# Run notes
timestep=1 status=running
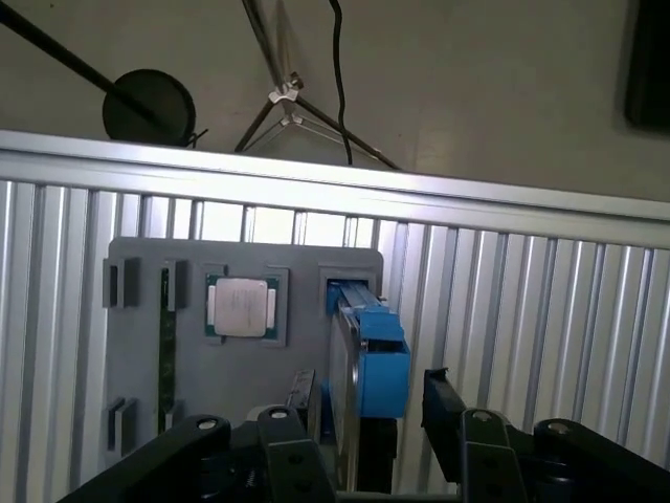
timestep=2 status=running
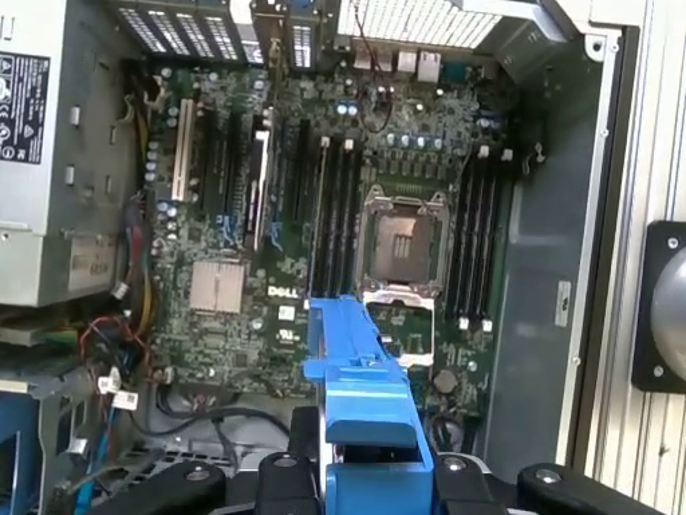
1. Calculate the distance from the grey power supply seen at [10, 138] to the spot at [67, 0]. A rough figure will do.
0.09 m
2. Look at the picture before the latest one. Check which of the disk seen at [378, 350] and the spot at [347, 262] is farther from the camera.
the spot at [347, 262]
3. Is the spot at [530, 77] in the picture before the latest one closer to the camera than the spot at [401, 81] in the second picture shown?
no
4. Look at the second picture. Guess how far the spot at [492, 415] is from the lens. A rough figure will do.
0.48 m
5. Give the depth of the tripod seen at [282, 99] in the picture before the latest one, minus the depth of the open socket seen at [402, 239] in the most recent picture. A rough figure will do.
0.27 m
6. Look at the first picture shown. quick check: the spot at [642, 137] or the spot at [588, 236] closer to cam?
the spot at [588, 236]
